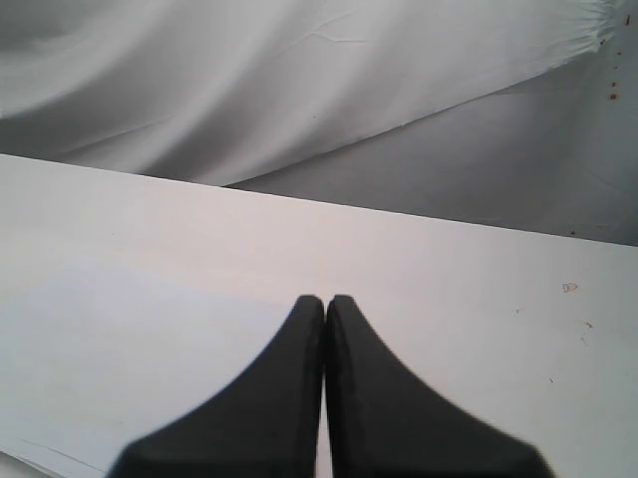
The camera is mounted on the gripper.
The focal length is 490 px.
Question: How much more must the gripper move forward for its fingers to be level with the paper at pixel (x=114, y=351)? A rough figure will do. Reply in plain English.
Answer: The forward distance from the fingertips along the gripper's axis to the paper at pixel (x=114, y=351) is 11 in.

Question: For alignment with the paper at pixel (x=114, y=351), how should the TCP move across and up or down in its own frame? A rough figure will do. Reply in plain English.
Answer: The sideways and vertical offset from the gripper's axis to the paper at pixel (x=114, y=351) is 7 in to the left and 8 in down.

